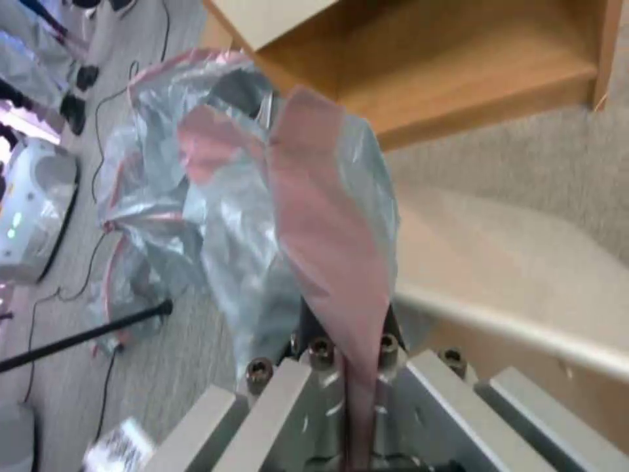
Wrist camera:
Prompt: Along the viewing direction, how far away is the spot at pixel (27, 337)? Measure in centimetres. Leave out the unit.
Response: 152.5

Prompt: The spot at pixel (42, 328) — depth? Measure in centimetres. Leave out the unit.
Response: 144.6

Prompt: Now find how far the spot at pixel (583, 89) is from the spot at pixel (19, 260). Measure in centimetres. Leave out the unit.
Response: 206.0

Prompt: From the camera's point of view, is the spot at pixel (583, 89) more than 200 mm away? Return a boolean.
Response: true

